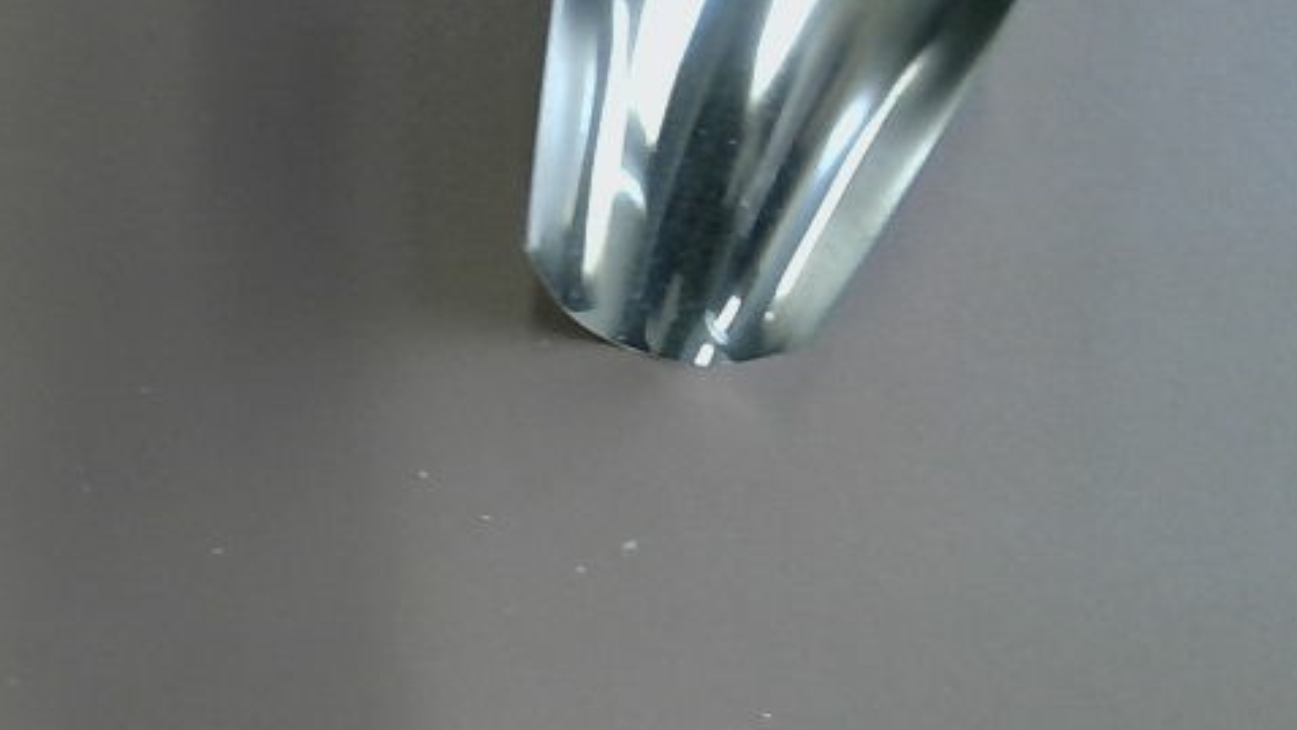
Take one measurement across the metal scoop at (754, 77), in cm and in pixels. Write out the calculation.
Actual size ≈ 8.9 cm
Edge pixels: (550, 53), (956, 102)
Size in the image = sqrt((956 - 550)^2 + (102 - 53)^2) = 409 px
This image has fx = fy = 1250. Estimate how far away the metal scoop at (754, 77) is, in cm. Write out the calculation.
Depth = focal length * actual size / size in the image = 1250 * 8.9 / 409 = 27.2 cm
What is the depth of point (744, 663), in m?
0.309
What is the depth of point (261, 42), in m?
0.304
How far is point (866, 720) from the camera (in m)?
0.309
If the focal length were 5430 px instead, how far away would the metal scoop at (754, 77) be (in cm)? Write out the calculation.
Depth = focal length * actual size / size in the image = 5430 * 8.9 / 409 = 118.2 cm
